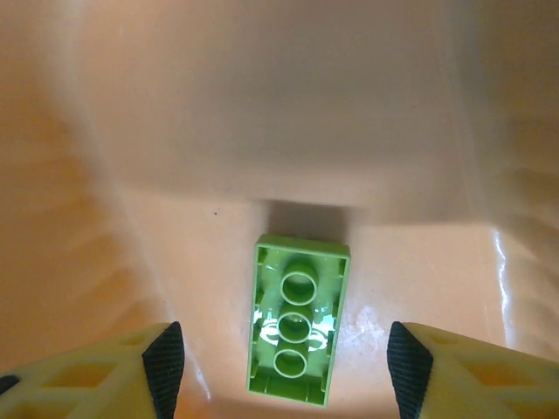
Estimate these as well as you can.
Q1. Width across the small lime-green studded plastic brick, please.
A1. The small lime-green studded plastic brick has a width of 32 mm.

